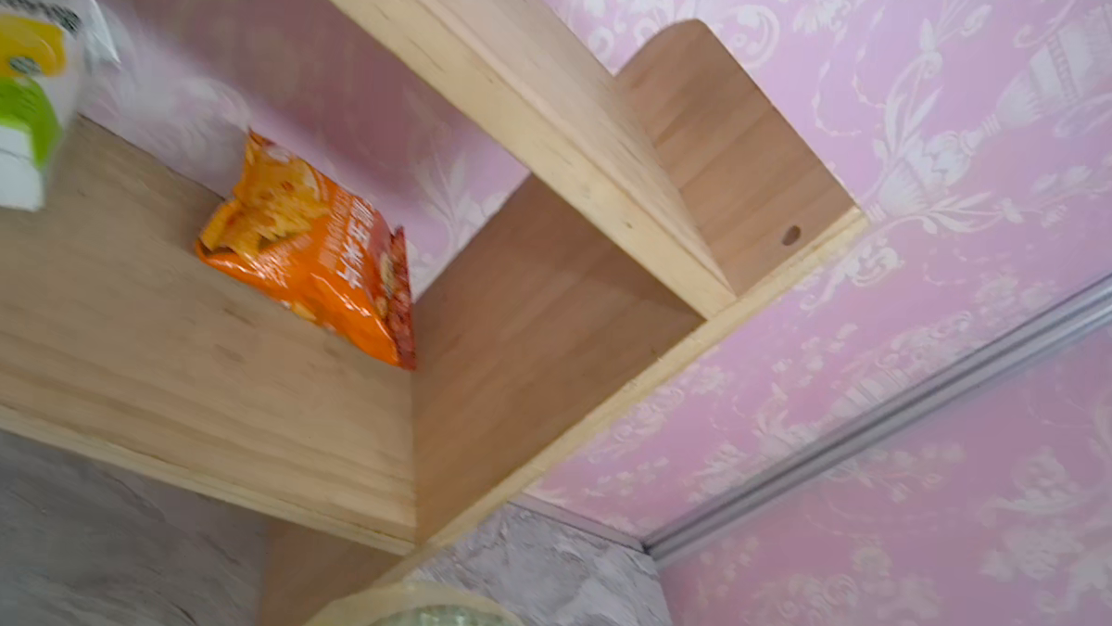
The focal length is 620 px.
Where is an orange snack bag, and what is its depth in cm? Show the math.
Position in the image: (297, 238)
Opposite edges: (232, 198), (411, 299)
Size in pixels = √((411 − 232)² + (299 − 198)²) = 206 px
Physical size ≈ 13.3 cm
Depth = focal length × physical size ÷ size in pixels = 620 × 13.3 ÷ 206 = 40.0 cm
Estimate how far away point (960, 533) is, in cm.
75.1
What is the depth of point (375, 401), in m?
0.405
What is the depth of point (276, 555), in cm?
52.0
